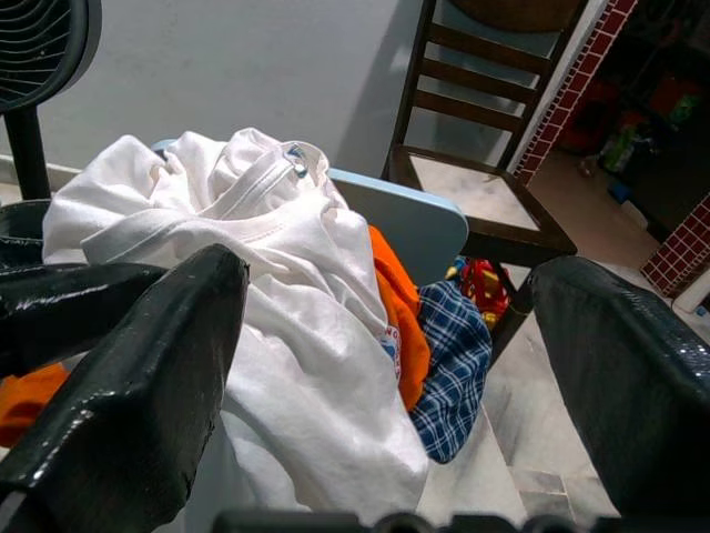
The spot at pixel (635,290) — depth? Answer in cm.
roughly 7.6 cm
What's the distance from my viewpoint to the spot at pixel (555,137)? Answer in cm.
roughly 128.4 cm
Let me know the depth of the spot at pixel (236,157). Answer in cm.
roughly 33.9 cm
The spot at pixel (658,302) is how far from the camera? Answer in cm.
roughly 7.3 cm
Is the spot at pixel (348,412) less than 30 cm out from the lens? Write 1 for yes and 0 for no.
1
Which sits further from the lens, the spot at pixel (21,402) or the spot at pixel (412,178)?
the spot at pixel (412,178)
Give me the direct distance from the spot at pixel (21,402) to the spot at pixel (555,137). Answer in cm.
roughly 136.2 cm
